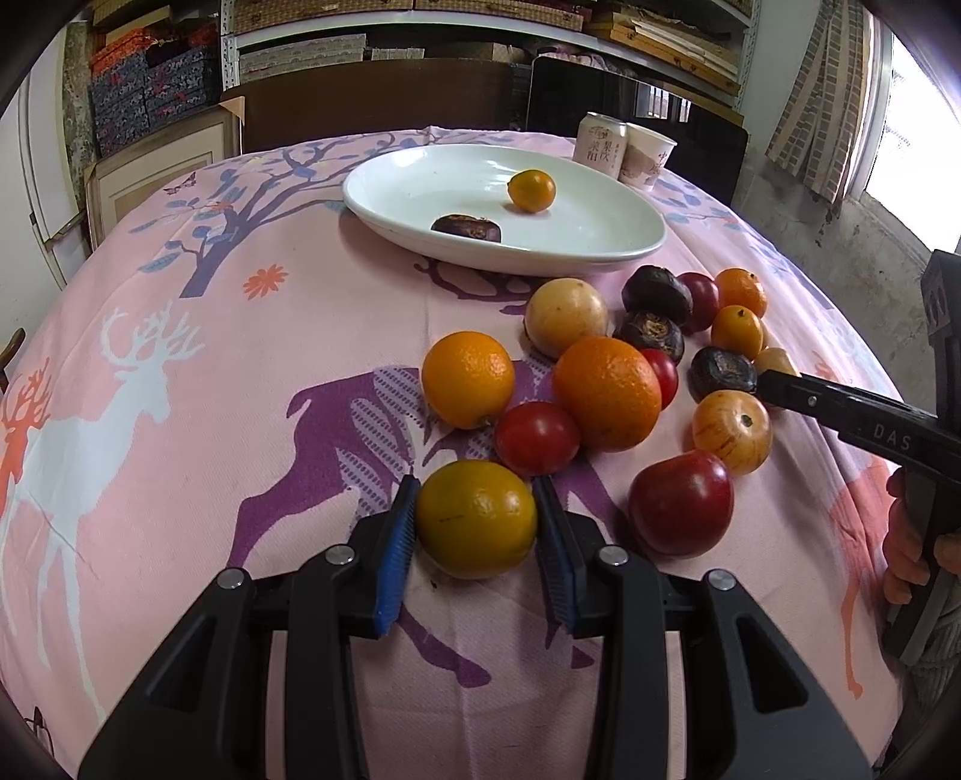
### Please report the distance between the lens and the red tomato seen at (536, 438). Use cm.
Close to 12.6 cm.

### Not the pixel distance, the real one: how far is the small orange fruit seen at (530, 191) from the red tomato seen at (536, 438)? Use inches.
It comes to 8.9 in.

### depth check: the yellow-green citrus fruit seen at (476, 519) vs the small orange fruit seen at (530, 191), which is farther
Looks like the small orange fruit.

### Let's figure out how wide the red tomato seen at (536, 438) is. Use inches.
It's about 1.2 in across.

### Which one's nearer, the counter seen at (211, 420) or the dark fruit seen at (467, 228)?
The counter is closer to the camera.

